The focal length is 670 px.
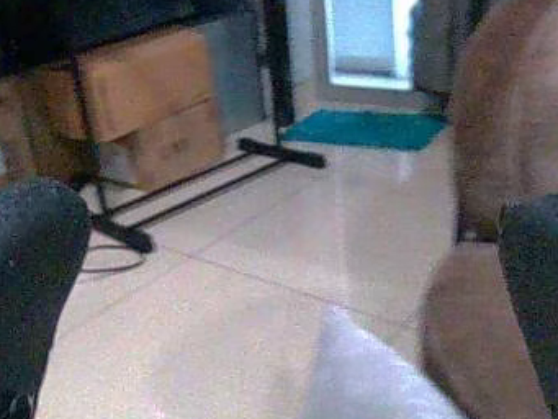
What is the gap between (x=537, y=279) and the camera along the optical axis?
0.093 metres

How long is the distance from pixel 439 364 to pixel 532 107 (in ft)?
0.956

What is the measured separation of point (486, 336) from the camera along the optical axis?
624 millimetres

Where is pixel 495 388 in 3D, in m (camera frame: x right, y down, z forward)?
(0.181, 0.150, 0.578)

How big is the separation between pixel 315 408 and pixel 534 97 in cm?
39.8

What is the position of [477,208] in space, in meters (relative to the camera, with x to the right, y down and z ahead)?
(0.226, -0.002, 0.773)

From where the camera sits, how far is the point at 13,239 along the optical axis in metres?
0.073

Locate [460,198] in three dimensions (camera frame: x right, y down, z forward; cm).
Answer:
(21.0, -1.3, 78.1)

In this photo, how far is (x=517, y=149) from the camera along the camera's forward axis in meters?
0.726

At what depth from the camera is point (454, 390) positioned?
0.619 metres

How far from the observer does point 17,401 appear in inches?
2.91

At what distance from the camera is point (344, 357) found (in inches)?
25.02

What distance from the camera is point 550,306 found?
3.54 inches

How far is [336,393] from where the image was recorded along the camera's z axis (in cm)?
61.3
